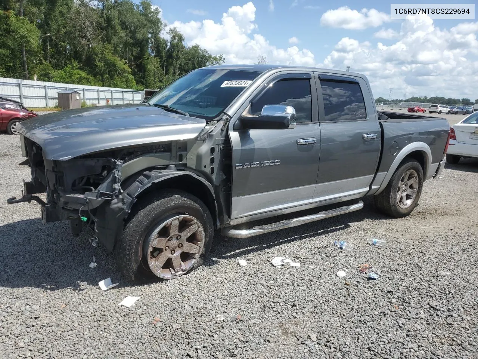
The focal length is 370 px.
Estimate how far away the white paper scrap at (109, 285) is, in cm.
337.9
